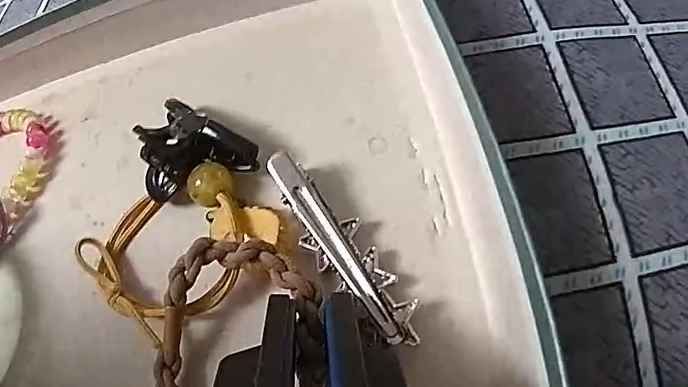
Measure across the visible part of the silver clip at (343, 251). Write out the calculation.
Physical size ~ 6.7 cm
Edges: (272, 155), (414, 346)
Apparent size = sqrt((414 - 272)**2 + (346 - 155)**2) = 238 px
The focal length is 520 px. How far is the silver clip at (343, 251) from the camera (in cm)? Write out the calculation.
Distance from the camera = focal length * physical size / apparent size = 520 * 6.7 / 238 = 14.6 cm
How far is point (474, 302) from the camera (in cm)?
12.5
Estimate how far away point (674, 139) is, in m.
0.13
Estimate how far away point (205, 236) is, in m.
0.14
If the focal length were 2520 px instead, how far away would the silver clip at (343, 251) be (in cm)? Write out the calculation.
Distance from the camera = focal length * physical size / apparent size = 2520 * 6.7 / 238 = 70.9 cm
